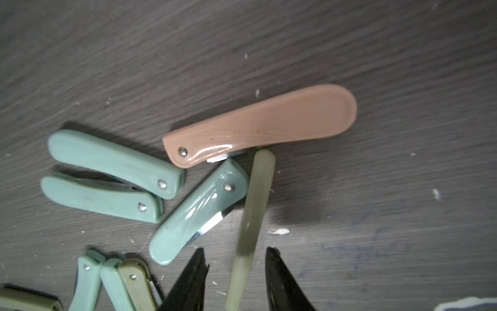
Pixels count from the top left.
<question>The teal knife at x=204, y=209 — depth, in m? Leave out the unit.</question>
<answer>0.112</answer>
<question>Can you estimate how wide the teal knife at x=204, y=209 actually is, in m? Leave out the unit.</question>
<answer>0.025</answer>
